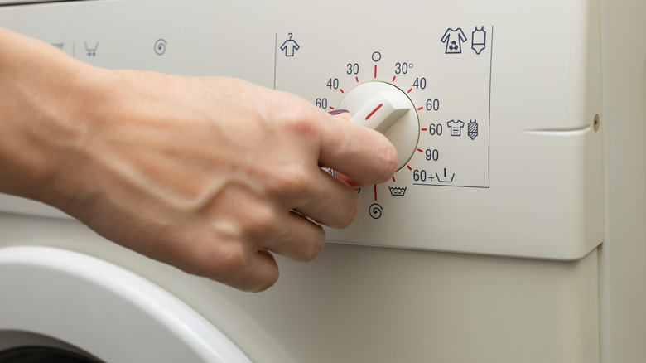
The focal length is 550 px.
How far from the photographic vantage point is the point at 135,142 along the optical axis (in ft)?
0.86

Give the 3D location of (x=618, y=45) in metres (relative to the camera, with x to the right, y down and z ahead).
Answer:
(0.18, -0.08, 0.34)

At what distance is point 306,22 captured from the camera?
34 cm

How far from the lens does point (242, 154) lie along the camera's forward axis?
276mm

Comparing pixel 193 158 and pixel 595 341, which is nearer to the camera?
pixel 193 158

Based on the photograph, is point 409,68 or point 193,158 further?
point 409,68

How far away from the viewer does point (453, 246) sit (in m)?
0.32

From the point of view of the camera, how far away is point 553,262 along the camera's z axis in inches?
12.1

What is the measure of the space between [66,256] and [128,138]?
193 mm

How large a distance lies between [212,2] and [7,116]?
0.55 ft

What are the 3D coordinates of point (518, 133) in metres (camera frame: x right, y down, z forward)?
(0.11, -0.03, 0.30)

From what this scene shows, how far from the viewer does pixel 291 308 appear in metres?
0.37

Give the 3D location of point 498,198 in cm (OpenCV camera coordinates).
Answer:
(10, 1, 31)

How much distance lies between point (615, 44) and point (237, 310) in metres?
0.30

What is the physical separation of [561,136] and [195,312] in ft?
0.87

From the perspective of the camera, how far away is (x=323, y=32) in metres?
0.34

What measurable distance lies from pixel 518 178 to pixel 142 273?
280 mm

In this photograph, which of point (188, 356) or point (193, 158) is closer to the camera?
point (193, 158)

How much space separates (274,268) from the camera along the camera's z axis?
31 centimetres

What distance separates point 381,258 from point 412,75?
0.38 ft

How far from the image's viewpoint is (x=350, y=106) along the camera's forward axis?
331 millimetres
